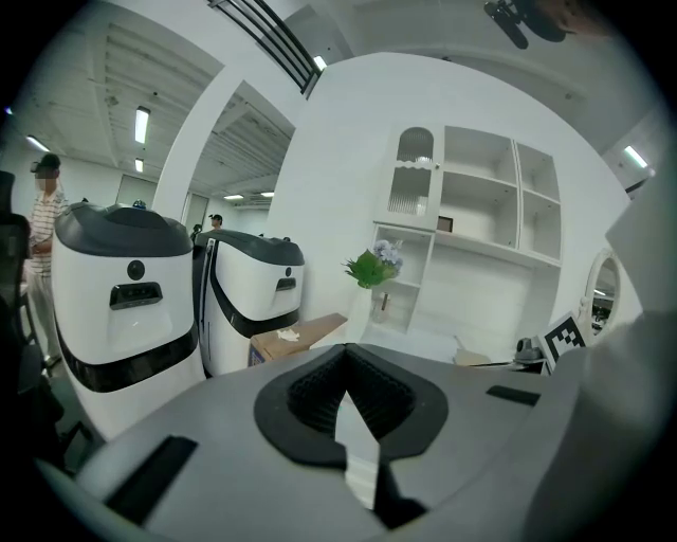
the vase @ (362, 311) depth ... 0.528m
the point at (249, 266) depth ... 0.684m
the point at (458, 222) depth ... 0.796m
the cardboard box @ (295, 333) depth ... 0.650m
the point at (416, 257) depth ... 0.888m
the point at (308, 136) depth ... 1.323m
